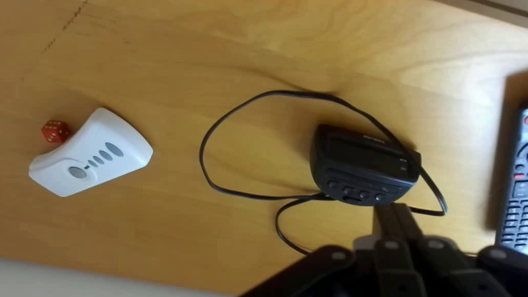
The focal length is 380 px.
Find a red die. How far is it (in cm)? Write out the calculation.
Position in the image: (55, 131)
Endpoints: (46, 141), (65, 122)
Apparent size = √((65 − 46)² + (141 − 122)²) = 27 px
True size ≈ 2.6 cm
Depth = focal length × true size ÷ apparent size = 380 × 2.6 ÷ 27 = 36.6 cm
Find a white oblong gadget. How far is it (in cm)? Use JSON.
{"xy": [92, 154], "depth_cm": 33.3}
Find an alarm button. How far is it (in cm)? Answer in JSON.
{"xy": [363, 194], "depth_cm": 33.9}
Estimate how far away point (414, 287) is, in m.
0.10
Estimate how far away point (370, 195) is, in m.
0.34
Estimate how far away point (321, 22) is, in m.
0.27
